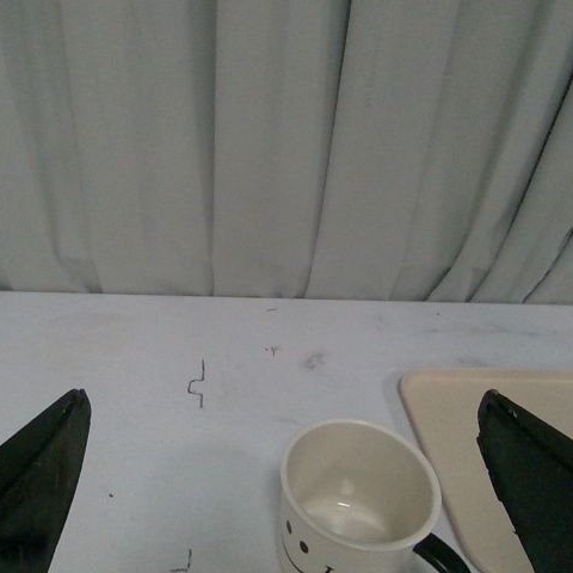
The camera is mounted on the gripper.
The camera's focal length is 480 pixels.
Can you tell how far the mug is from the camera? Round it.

36 centimetres

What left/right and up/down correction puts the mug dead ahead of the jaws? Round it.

9 centimetres right, then 25 centimetres down

